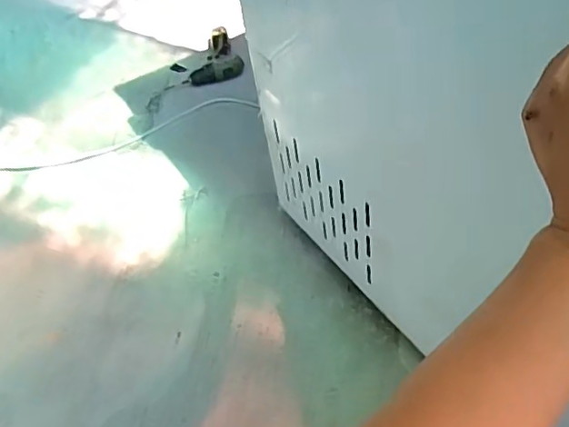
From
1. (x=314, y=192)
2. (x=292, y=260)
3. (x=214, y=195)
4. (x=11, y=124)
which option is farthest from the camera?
(x=11, y=124)

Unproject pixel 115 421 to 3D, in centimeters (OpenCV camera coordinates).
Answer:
(-26.8, 33.1, 91.4)

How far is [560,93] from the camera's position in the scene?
241 mm

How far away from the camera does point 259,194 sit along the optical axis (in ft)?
3.825

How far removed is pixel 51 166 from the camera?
4.204 ft

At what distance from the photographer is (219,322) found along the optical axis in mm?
1001

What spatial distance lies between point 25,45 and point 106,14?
237mm

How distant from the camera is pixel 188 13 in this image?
1.622 meters

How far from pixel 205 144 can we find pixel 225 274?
0.359m

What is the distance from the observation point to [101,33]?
1578 millimetres

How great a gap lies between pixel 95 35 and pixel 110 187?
56.9 centimetres

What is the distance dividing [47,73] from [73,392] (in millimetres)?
894

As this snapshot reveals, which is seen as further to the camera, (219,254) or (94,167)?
(94,167)

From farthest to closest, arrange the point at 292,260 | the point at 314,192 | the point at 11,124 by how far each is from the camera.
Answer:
the point at 11,124
the point at 292,260
the point at 314,192

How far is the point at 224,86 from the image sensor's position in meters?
1.408

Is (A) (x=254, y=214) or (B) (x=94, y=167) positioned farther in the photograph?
(B) (x=94, y=167)

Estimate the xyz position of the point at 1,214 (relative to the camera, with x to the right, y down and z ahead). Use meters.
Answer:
(-0.580, 0.003, 1.175)

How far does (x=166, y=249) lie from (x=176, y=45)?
665 mm

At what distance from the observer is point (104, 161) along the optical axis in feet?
4.225

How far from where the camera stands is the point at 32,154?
128.6cm

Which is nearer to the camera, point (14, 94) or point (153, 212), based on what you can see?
point (153, 212)

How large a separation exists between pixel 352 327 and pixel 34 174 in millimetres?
778

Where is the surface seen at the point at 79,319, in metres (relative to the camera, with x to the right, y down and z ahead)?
(-0.370, 0.191, 1.035)
